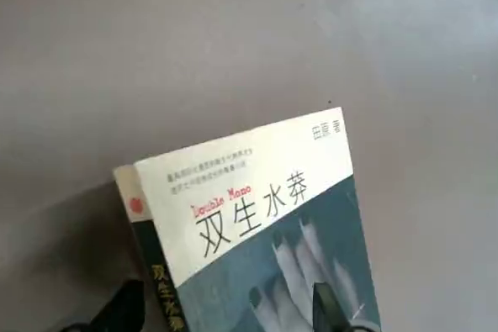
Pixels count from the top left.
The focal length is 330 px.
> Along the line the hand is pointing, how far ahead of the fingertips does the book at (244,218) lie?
0.6 centimetres
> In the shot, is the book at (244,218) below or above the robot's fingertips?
above
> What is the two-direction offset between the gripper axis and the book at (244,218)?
right: 0.7 centimetres, up: 3.4 centimetres
